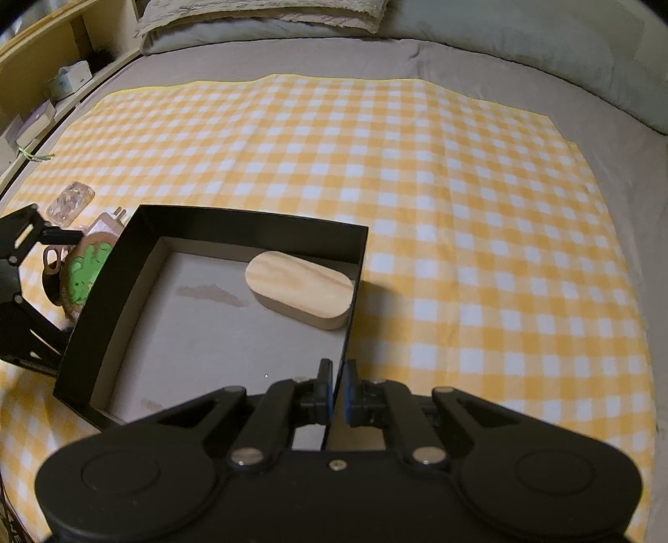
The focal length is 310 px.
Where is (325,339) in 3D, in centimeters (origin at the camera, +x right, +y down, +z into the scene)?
(-1.2, 3.8, 23.2)

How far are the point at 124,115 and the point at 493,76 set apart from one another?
2.521ft

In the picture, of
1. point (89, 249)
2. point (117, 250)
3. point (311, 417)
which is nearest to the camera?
point (311, 417)

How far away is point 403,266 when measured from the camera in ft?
0.87

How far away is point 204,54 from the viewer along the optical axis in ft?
1.87

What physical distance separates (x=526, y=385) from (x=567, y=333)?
7.3 cm

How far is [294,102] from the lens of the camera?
41.0 cm

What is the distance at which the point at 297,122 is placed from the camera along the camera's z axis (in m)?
0.38

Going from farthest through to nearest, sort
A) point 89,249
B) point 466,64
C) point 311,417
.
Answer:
point 466,64 → point 89,249 → point 311,417

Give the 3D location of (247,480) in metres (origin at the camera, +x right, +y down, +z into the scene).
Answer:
(-0.017, 0.035, 0.047)

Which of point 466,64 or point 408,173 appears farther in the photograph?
point 466,64

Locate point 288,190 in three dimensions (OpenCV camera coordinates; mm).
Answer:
(-55, -104, 315)

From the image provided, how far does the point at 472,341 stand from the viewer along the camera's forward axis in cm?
23.2

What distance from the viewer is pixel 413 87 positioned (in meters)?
0.41

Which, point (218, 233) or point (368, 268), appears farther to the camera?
point (368, 268)

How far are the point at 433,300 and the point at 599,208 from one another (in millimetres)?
312

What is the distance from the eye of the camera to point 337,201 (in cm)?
30.4

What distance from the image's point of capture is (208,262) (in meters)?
0.27

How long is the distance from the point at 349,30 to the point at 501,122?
47.6 centimetres

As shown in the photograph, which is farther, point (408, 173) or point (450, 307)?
point (408, 173)

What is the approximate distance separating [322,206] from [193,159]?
20.9 cm

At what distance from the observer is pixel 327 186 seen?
31.6cm

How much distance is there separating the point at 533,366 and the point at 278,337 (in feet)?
0.69
